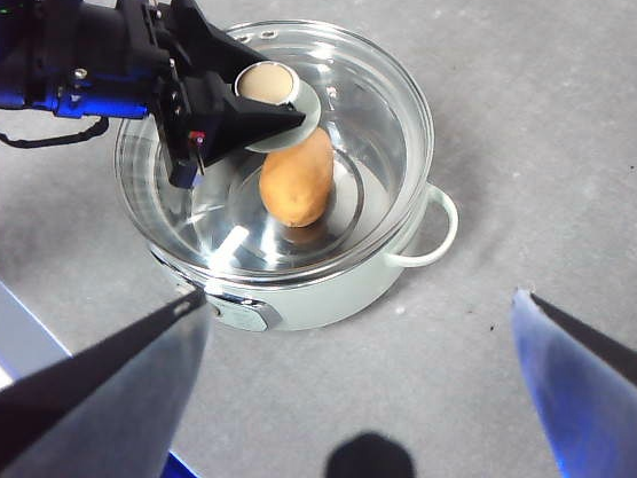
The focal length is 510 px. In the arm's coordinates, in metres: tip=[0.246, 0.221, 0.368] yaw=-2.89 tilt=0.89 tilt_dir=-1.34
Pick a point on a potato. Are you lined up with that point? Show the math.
Potato: pixel (296, 182)
Spot straight below the gripper: (346, 437)
Gap right in the image ≈ -0.048 m
Gap up in the image ≈ 0.183 m
Image right, in the arm's axes = (cos(yaw), sin(yaw)) = (cos(-2.89), sin(-2.89)) = (-0.969, -0.249)
Image up, in the arm's axes = (-sin(yaw), cos(yaw)) = (0.249, -0.969)
Move = gap right * image right + gap up * image up = -0.048 * (-0.969, -0.249) + 0.183 * (0.249, -0.969) = (0.092, -0.165) m
Target = tip + move = (0.246, 0.221) + (0.092, -0.165) = (0.338, 0.056) m
Distance to move = sqrt(0.092^2 + (-0.165)^2) = 0.189 m
Lined up (within 0.02 m)? 0.189 >= 0.02, so no
